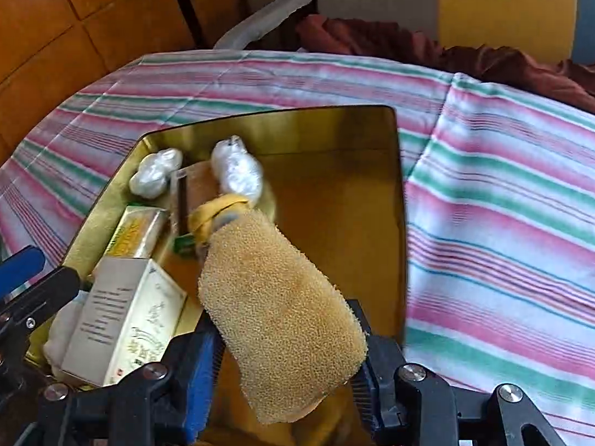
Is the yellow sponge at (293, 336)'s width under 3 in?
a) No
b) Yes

b)

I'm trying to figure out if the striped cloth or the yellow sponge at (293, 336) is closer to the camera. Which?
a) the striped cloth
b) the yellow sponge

b)

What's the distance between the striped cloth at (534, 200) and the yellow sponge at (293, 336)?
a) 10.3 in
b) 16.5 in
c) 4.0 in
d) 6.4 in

a)

